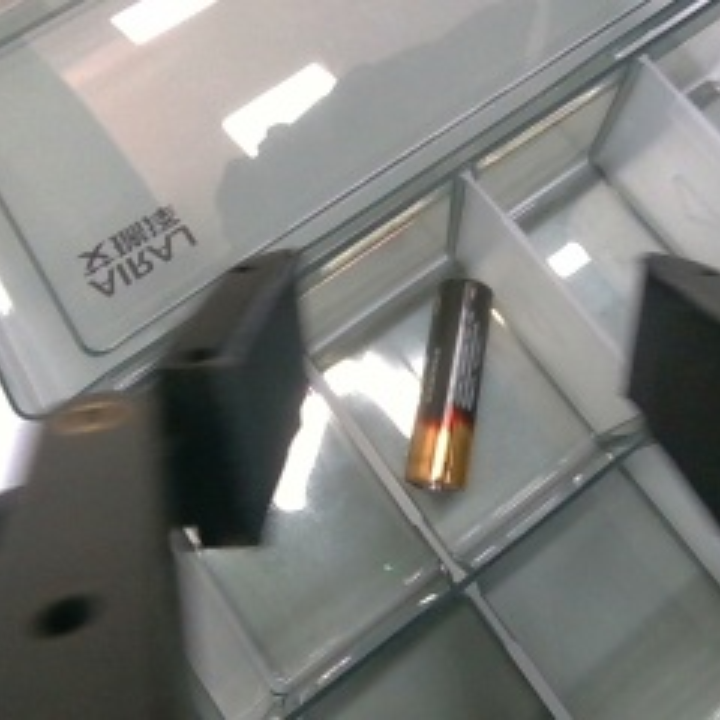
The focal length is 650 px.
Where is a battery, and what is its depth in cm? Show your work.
Location: (442, 433)
Edge pixels: (433, 491), (468, 280)
Apparent span = sqrt((468 - 433)**2 + (491 - 280)**2) = 214 px
True span ~ 5.0 cm
Depth = focal length * true span / apparent span = 650 * 5.0 / 214 = 15.2 cm
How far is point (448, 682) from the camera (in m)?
0.145
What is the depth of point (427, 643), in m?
0.146
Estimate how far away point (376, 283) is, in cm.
16.8
